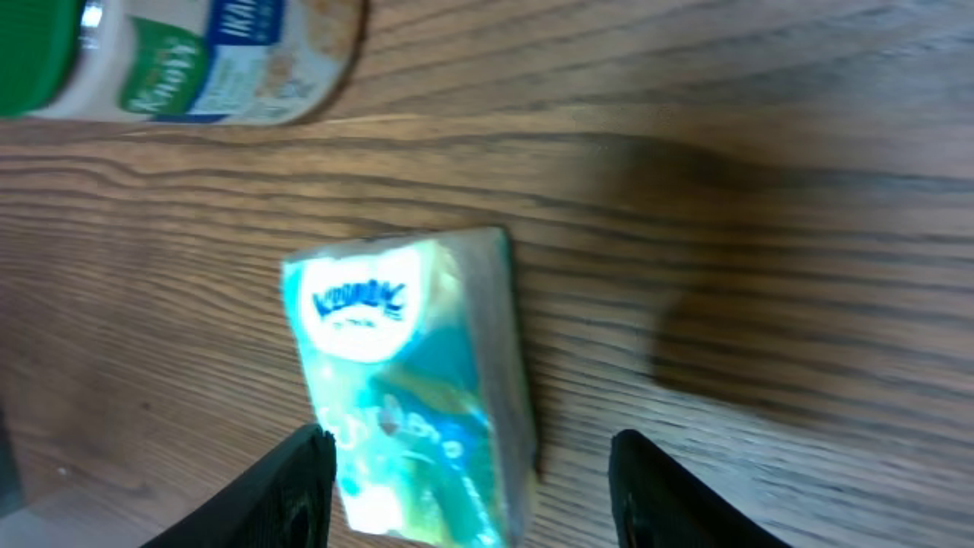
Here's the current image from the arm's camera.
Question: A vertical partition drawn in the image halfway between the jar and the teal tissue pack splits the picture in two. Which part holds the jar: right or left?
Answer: left

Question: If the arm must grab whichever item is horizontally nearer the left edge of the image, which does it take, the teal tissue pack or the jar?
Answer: the jar

